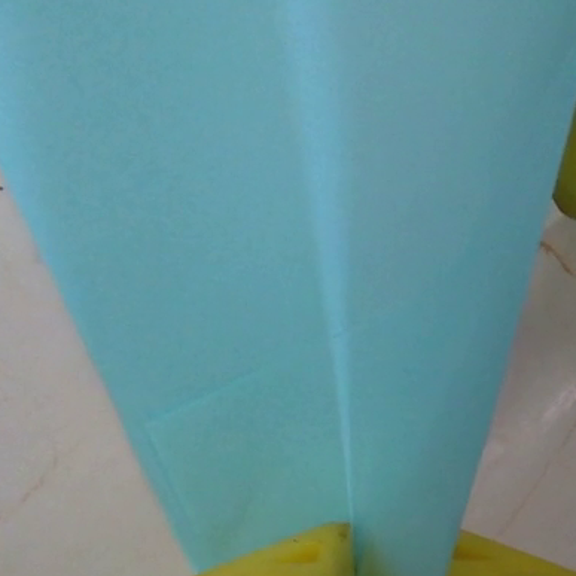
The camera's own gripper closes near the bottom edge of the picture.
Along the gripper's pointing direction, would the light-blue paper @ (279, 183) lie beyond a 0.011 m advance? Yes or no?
yes
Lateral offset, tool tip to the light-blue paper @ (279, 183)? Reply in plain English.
Lining my fingers up with the light-blue paper @ (279, 183) takes a sideways move of 17 mm left.
